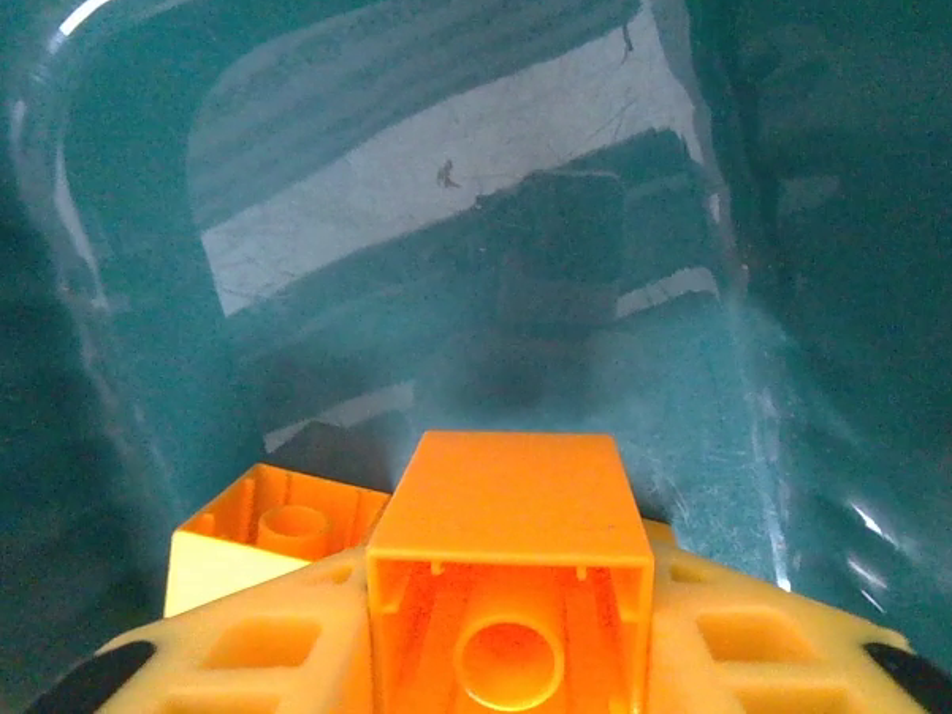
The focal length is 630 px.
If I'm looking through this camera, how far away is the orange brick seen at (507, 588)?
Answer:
7.7 cm
